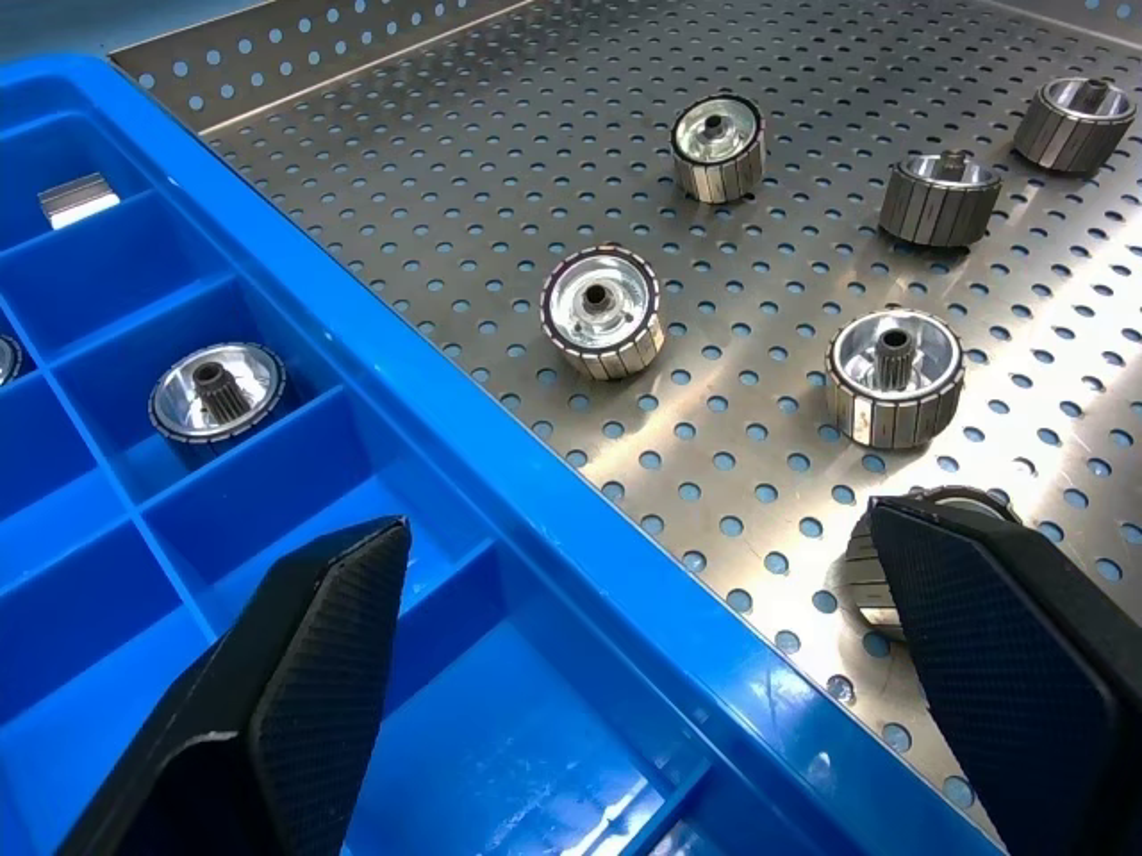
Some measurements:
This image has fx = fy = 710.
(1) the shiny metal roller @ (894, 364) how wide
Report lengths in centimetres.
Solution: Something like 3.7 centimetres.
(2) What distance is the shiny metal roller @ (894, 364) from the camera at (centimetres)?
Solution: It's roughly 20.0 centimetres from the lens.
